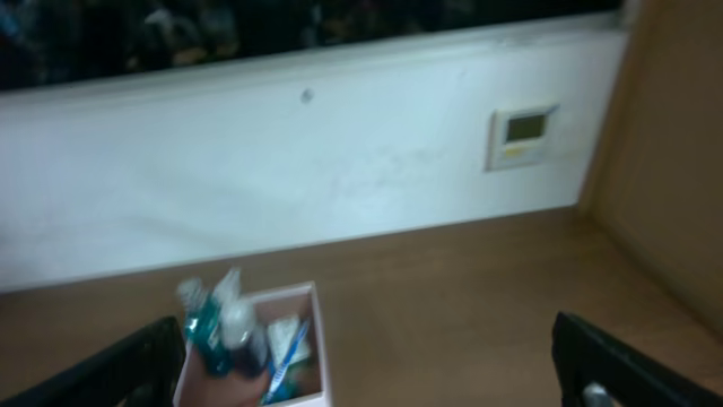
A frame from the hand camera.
Question: Compute the depth of point (687, 303) in camera coordinates.
Answer: Approximately 0.615 metres.

Question: Depth to point (328, 214), please.
Answer: Roughly 0.791 metres from the viewpoint.

Question: Out of point (298, 31) and point (332, 244), which one is the farther away?
Answer: Point (332, 244), by depth.

